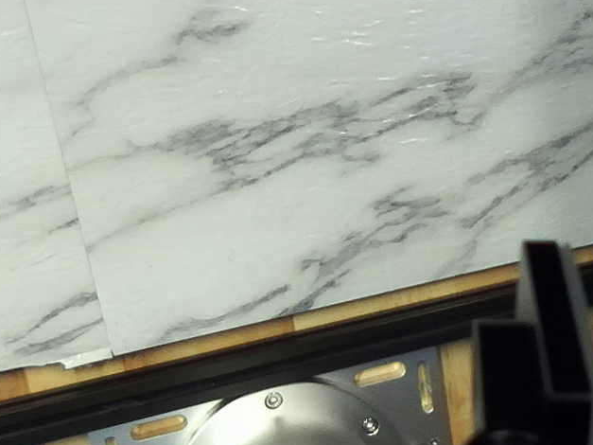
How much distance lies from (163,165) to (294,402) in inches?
5.29

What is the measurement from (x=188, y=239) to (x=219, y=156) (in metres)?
0.04

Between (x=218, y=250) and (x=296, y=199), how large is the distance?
0.05m

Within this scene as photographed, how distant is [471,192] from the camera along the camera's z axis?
0.52 m

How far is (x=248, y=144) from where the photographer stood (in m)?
0.50

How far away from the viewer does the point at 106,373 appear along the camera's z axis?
51.0cm

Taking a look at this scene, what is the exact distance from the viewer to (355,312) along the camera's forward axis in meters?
0.53

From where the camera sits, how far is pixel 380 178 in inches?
20.22

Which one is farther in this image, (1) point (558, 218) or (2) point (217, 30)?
(1) point (558, 218)

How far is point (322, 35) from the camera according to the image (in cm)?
49.4

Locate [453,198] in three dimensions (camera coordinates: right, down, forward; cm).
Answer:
(8.4, -1.3, 52.3)

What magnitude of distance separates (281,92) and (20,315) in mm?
164

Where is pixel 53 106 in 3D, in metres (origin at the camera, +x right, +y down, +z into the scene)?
(-0.110, -0.053, 0.479)

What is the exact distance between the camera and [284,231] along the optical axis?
510 mm

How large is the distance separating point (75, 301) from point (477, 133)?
8.61 inches

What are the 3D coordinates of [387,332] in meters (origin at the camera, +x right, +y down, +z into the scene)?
(0.049, 0.058, 0.524)

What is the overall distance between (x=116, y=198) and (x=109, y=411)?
0.11m

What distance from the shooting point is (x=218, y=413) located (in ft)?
1.71

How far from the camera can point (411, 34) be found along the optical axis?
19.75 inches

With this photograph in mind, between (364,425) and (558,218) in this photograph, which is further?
(558,218)
